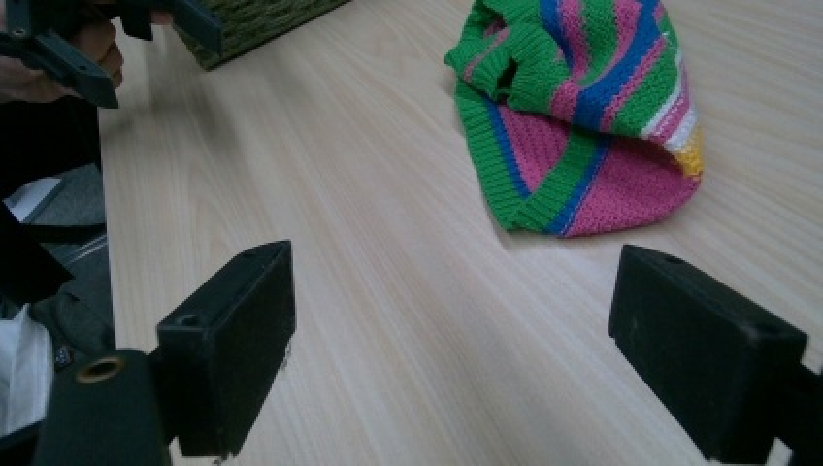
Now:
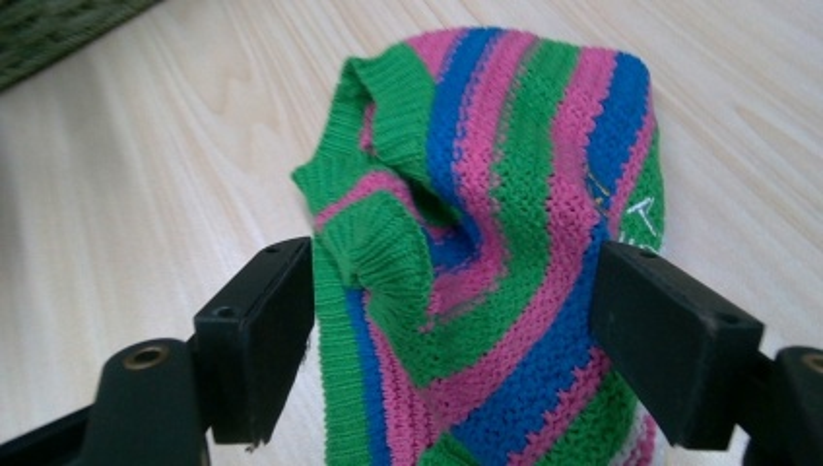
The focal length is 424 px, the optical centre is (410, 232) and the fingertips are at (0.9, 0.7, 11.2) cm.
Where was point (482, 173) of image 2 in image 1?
[575, 6]
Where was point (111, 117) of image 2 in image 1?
[299, 69]
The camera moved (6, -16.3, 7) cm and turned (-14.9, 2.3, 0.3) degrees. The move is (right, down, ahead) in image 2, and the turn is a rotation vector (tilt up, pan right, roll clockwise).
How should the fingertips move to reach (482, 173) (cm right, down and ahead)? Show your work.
Same point in image 1: (575, 6)
Lens distortion: small
Corrected for the turn = (575, 6) rotated by (14.9, -2.3, -0.3) degrees = (585, -158)
Disparity in y = -158 - 173 = -331 px
Pixels from centre = -158 - 232 = -390 px
Depth = (focal length * move down - pixels from centre * move ahead) / disparity = (424 * (-16.3) - (-390) * 7) / (-331) = (-6911.2 - (-2730)) / (-331) = -4181.2 / (-331) = 12.6 cm
Right of the camera = (x - centre x) * depth / focal length = (482 - 410) * 12.6 / 424 = 2.1 cm
Down from the camera = (y - centre y) * depth / focal length = (173 - 232) * 12.6 / 424 = -1.8 cm
Offset = (right, down, depth) - fingertips = (2.1, -1.8, 12.6) - (0.9, 0.7, 11.2) = (1.2, -2.5, 1.4) cm
Between the fingers? no
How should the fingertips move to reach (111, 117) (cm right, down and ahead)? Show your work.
Same point in image 1: (299, 69)
Lens distortion: small
Corrected for the turn = (299, 69) rotated by (14.9, -2.3, -0.3) degrees = (261, -78)
Disparity in y = -78 - 117 = -195 px
Pixels from centre = -78 - 232 = -310 px
Depth = (focal length * move down - pixels from centre * move ahead) / disparity = (424 * (-16.3) - (-310) * 7) / (-195) = (-6911.2 - (-2170)) / (-195) = -4741.2 / (-195) = 24.3 cm
Right of the camera ≈ -17.4 cm
Down from the camera ≈ -6.7 cm
Offset = (right, down, depth) - fingertips = (-17.4, -6.7, 24.3) - (0.9, 0.7, 11.2) = (-18.3, -7.4, 13.1) cm
Between the fingers? no
